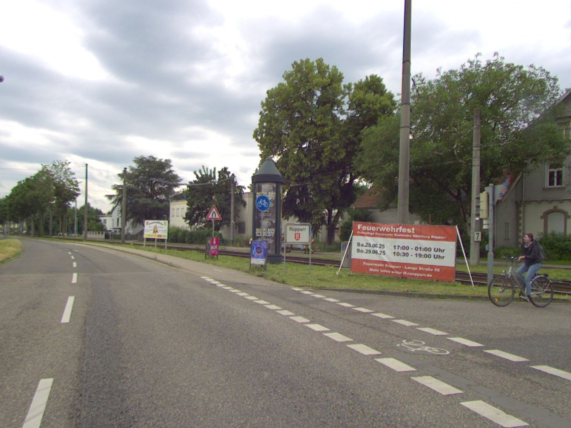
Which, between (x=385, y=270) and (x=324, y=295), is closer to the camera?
(x=324, y=295)

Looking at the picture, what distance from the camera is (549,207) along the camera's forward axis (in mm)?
37520

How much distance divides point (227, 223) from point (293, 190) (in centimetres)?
1612

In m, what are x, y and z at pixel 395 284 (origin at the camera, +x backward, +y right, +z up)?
(-12.62, 3.10, -1.95)

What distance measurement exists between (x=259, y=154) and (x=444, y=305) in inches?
1820

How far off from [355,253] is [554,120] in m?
25.5

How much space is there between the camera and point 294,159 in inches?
1959

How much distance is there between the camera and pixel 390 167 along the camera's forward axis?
36.2 meters

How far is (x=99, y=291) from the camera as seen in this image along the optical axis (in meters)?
10.6

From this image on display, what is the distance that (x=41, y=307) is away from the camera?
8179mm

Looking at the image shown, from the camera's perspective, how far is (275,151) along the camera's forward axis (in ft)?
172

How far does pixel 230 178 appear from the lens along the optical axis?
6756cm

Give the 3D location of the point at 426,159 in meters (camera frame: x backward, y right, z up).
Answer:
(-33.20, 10.30, 3.86)

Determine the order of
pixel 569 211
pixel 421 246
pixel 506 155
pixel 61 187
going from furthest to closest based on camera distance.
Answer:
pixel 61 187, pixel 569 211, pixel 506 155, pixel 421 246

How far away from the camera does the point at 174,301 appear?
30.2 feet

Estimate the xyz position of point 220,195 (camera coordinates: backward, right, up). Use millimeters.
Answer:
(-64499, -9750, 2664)

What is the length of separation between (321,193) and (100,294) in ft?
135

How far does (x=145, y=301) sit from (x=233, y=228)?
49143mm

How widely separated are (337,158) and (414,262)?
115ft

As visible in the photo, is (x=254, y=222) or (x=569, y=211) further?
(x=569, y=211)

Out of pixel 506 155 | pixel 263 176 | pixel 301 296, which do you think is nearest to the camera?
pixel 301 296

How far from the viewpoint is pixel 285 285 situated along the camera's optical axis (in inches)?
501

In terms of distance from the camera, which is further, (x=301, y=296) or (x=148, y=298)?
(x=301, y=296)
